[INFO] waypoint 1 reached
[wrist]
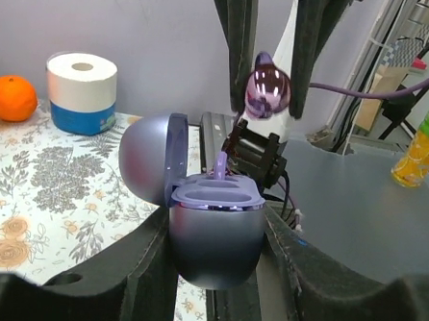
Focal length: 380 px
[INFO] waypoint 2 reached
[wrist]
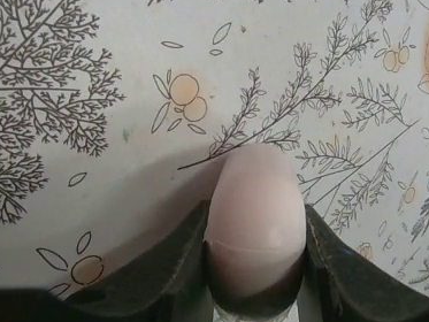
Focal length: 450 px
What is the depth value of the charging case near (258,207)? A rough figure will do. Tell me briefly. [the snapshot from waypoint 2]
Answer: Approximately 102 millimeters.
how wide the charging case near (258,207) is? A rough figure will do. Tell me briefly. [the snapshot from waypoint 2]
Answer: Close to 23 millimeters.
